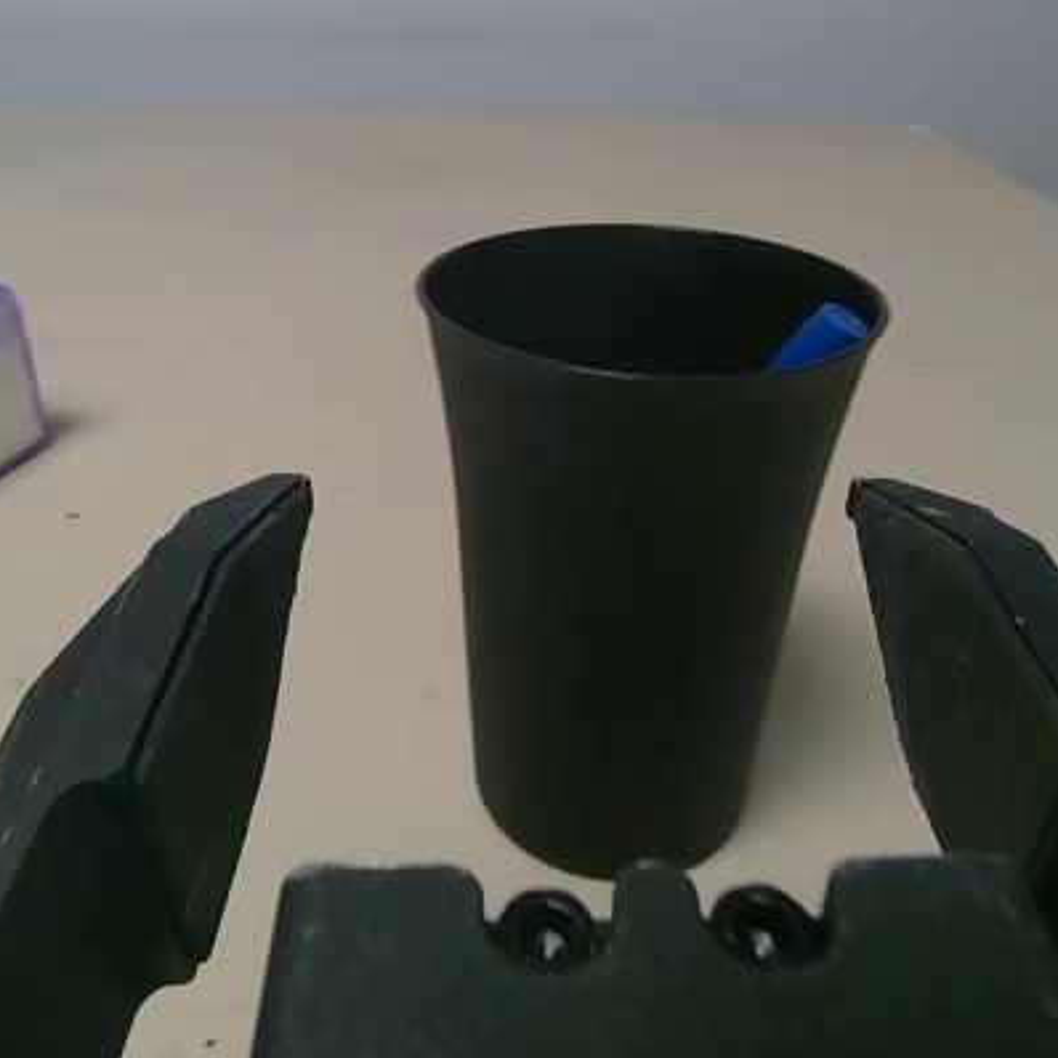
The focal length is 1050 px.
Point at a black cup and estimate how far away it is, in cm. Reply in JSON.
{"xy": [644, 527], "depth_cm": 17.1}
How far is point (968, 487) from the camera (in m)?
0.369
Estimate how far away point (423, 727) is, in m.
0.255
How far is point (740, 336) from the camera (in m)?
0.224
